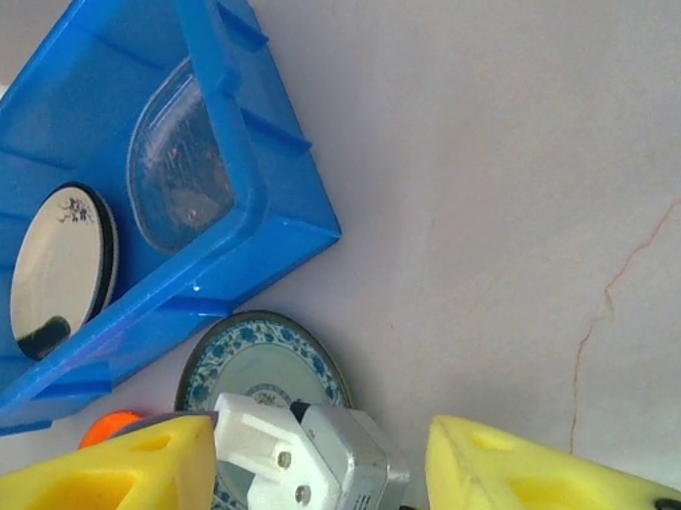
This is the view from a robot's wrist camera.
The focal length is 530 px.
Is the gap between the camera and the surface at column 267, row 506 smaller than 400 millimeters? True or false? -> true
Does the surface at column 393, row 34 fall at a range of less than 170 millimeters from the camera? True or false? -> false
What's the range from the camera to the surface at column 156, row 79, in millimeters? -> 432 millimeters
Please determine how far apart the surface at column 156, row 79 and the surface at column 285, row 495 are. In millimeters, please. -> 372 millimeters
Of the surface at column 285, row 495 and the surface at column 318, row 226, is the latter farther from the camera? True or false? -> true
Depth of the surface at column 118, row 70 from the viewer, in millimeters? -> 409 millimeters
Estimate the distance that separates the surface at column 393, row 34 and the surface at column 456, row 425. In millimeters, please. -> 285 millimeters
